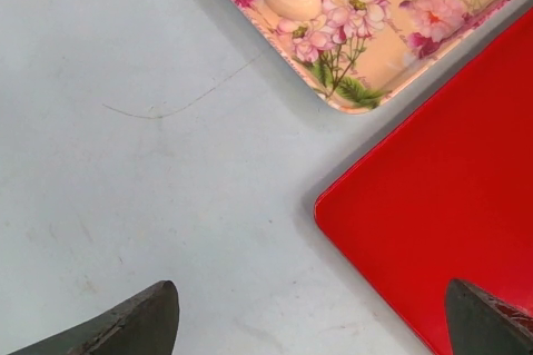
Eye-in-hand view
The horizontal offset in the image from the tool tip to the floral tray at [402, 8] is 5.4 cm to the right.
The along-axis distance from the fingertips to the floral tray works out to 20.2 cm.
